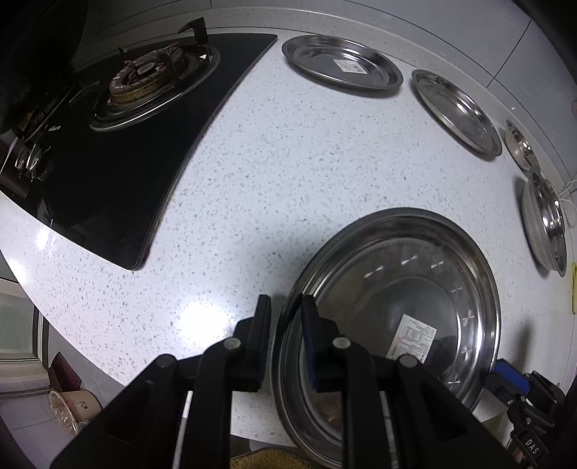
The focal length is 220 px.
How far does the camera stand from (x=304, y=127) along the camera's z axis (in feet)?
0.611

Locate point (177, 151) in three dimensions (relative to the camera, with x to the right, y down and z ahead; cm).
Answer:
(-9.5, -8.0, 16.6)

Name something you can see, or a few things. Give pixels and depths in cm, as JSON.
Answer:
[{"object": "speckled white counter", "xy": [288, 173], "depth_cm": 17.0}, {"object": "large steel plate", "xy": [404, 299], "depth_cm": 14.2}, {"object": "black gas hob", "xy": [119, 119], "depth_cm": 17.2}]

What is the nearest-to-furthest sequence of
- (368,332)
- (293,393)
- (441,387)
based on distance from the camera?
(441,387) < (293,393) < (368,332)

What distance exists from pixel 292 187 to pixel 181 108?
15.4cm

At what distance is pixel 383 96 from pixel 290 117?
0.458ft

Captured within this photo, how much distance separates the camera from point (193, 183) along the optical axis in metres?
0.163

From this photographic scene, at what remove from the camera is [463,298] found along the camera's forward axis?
0.141m

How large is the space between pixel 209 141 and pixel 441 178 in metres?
0.234

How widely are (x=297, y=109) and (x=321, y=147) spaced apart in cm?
5.6

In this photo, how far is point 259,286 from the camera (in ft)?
0.471

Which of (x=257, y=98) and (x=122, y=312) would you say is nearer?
(x=122, y=312)

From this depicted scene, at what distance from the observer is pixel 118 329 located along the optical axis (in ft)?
0.410

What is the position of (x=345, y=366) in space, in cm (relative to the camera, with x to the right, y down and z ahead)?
(2.1, 4.4, 6.8)

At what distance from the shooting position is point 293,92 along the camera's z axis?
20.3 cm

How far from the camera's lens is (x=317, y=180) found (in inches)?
6.67

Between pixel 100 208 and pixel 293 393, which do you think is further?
pixel 100 208

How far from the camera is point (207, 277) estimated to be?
14.3 cm
